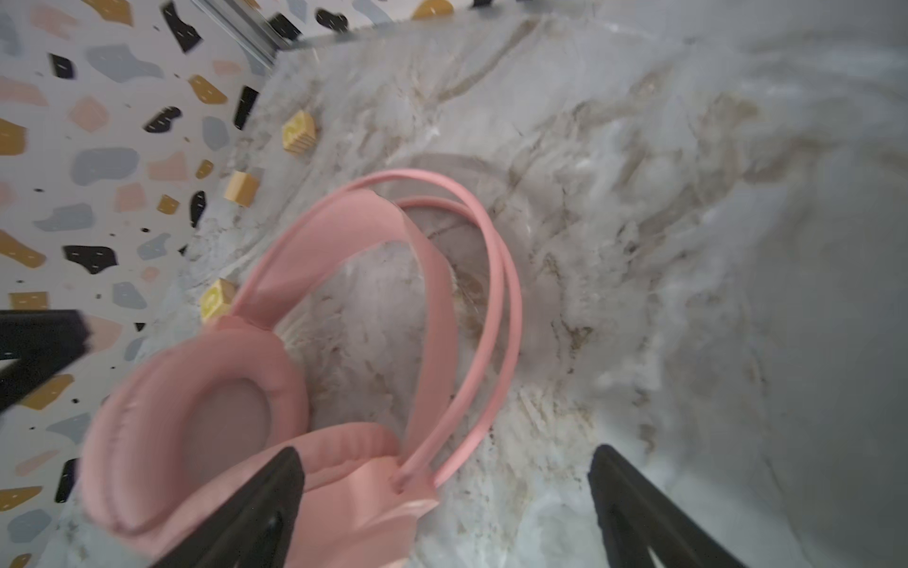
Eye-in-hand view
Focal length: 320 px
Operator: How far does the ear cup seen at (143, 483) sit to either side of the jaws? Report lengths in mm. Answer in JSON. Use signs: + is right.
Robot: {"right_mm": -127}
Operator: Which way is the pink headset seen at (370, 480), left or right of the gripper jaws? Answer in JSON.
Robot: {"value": "left"}
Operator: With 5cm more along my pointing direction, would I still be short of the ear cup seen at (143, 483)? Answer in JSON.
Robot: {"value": false}
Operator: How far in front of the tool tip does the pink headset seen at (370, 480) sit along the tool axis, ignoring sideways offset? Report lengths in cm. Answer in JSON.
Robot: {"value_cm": 0.8}
